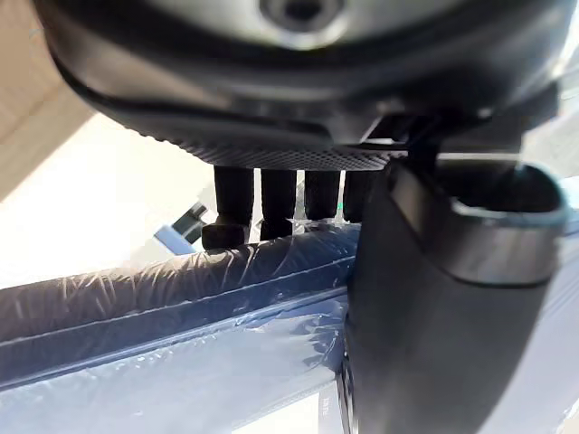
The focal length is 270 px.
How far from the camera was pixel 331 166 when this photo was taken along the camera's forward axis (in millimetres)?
78

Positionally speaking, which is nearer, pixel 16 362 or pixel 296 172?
pixel 16 362

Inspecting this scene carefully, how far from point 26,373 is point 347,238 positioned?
90 millimetres

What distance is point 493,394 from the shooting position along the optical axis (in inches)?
2.24

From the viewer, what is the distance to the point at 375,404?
0.070 metres

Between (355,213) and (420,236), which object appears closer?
(420,236)

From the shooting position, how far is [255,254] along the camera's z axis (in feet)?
0.276

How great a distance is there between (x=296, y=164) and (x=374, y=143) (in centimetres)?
2.3

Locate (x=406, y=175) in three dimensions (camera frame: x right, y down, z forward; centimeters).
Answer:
(1.9, -1.0, 4.9)

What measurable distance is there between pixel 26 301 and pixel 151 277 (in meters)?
0.030

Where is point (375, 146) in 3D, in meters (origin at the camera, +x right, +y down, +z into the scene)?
(0.017, -0.020, 0.063)

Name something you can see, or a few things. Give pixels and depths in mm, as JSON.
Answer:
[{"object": "folder", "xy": [180, 289], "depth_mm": 74}]

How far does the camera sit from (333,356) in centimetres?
8.8

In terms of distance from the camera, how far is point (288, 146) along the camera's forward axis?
0.200 ft

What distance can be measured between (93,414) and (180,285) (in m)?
0.040

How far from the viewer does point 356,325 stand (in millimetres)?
72

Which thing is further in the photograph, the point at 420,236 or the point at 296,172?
the point at 296,172

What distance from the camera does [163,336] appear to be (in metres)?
0.068
